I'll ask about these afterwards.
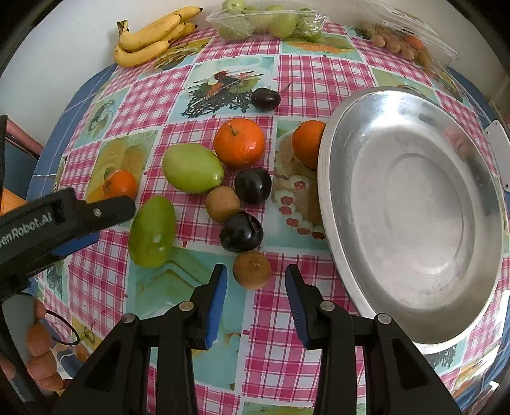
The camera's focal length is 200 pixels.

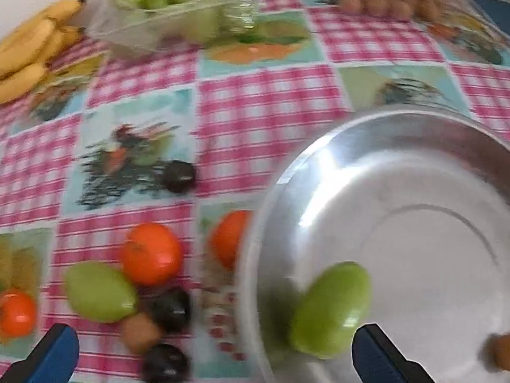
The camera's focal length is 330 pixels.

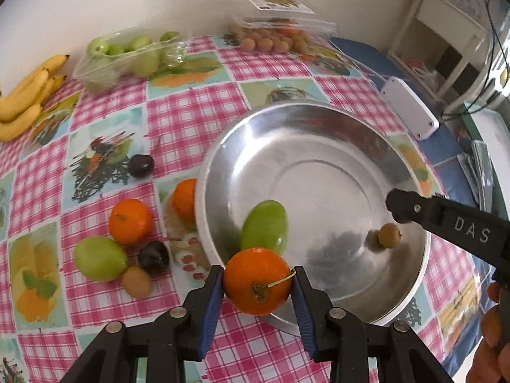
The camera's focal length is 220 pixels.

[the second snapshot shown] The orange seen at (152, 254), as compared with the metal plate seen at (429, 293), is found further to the left in the image.
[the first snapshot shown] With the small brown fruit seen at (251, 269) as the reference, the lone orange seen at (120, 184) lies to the left in the picture.
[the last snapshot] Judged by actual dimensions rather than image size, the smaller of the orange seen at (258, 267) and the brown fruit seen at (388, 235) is the brown fruit.
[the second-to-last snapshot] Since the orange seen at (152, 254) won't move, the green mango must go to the left in the image to meet it.
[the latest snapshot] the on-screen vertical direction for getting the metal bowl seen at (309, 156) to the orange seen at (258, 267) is down
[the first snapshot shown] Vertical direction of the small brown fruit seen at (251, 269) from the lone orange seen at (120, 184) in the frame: down
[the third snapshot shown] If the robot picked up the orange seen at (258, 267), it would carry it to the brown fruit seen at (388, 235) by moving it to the right in the frame.
